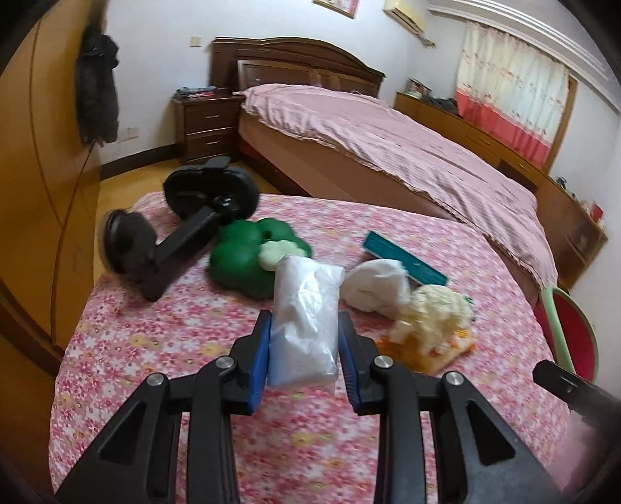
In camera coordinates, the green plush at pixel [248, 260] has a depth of 188 mm.
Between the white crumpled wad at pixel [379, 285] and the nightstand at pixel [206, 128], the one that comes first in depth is the white crumpled wad.
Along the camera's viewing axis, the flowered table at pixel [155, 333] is 149 mm out.
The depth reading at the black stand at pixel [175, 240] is 172 mm.
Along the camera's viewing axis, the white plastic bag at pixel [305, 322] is 101 mm out.
